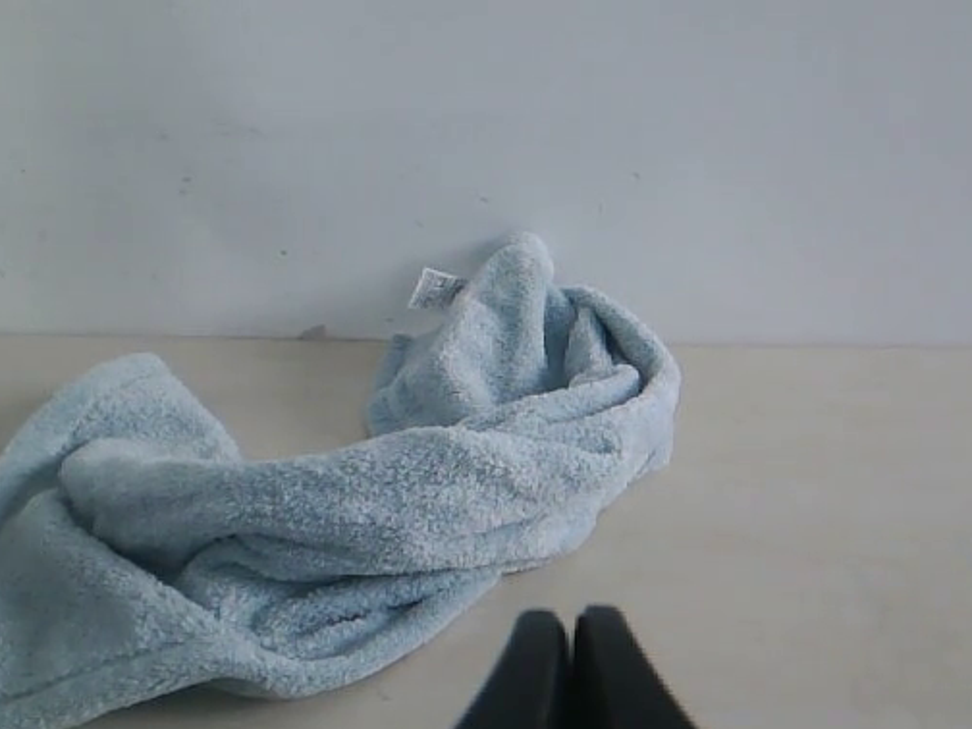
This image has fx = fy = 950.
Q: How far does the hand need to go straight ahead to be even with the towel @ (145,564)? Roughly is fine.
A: 24 cm
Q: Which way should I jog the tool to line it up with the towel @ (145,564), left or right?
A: left
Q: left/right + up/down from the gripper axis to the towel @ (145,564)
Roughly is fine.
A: 17 cm to the left, 12 cm down
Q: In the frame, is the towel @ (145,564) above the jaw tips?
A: yes
